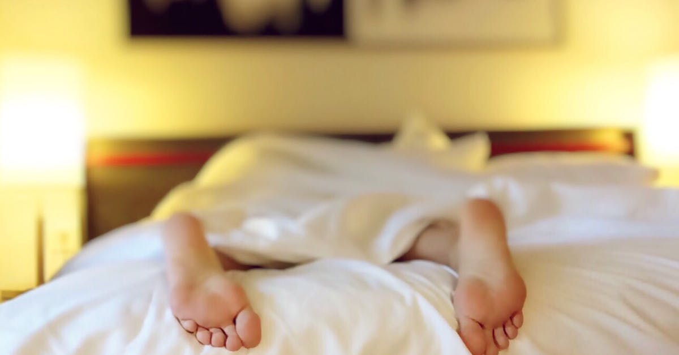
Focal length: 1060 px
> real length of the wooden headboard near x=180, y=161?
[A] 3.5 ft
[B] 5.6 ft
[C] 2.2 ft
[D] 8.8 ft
[B] 5.6 ft
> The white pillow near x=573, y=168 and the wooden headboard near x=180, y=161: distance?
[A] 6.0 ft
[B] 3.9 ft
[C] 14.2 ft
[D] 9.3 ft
[B] 3.9 ft
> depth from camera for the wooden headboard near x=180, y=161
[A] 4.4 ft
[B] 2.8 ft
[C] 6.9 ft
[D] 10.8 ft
[D] 10.8 ft
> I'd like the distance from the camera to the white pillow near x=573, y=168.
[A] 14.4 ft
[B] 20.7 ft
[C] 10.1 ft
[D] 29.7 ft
[C] 10.1 ft
